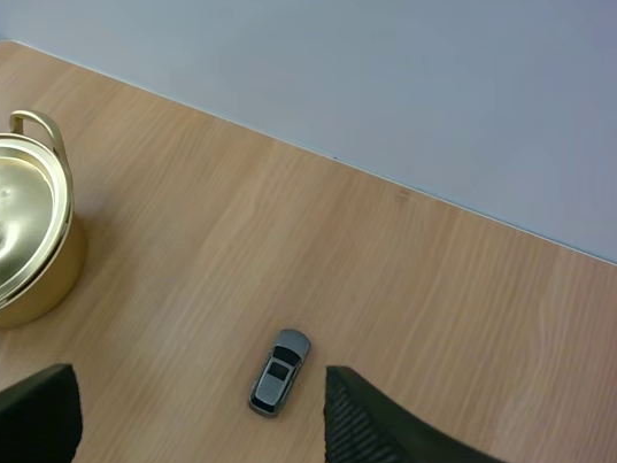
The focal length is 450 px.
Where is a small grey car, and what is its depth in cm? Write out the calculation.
Position in the image: (270, 390)
Opposite edges: (259, 413), (299, 332)
Span in the image = √((299 − 259)² + (413 − 332)²) = 90 px
True span ≈ 6.6 cm
Depth = focal length × true span / span in the image = 450 × 6.6 / 90 = 33.0 cm
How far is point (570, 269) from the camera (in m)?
0.352
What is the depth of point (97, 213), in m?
0.430
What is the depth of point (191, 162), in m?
0.443
